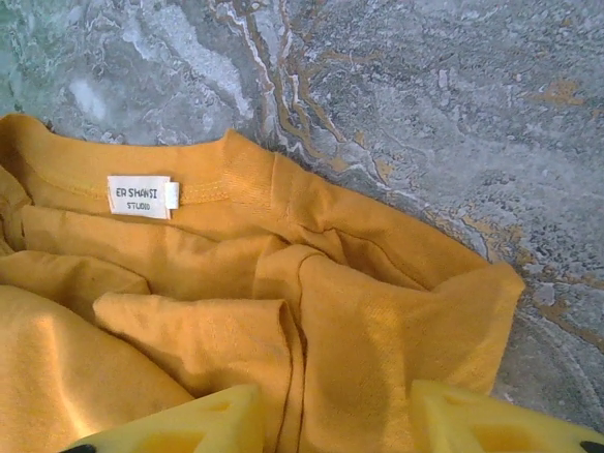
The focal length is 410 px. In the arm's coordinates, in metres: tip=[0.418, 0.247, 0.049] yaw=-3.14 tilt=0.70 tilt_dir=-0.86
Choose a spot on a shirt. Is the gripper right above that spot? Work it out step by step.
Shirt: pixel (393, 331)
Where the gripper would land: (342, 398)
Offset right in the picture ~ 0.013 m
Offset up in the picture ~ 0.016 m
Picture right, in the arm's axes = (cos(yaw), sin(yaw)) = (cos(-3.14), sin(-3.14)) = (-1.000, -0.002)
Picture up, in the arm's axes = (-sin(yaw), cos(yaw)) = (0.002, -1.000)
Move = offset right * picture right + offset up * picture up = 0.013 * (-1.000, -0.002) + 0.016 * (0.002, -1.000) = (-0.013, -0.016) m
Goal = tip + move = (0.418, 0.247) + (-0.013, -0.016) = (0.405, 0.231) m
Length of the move = sqrt((-0.013)**2 + (-0.016)**2) = 0.021 m
Lined up (within 0.02 m)? 0.021 >= 0.02, so no
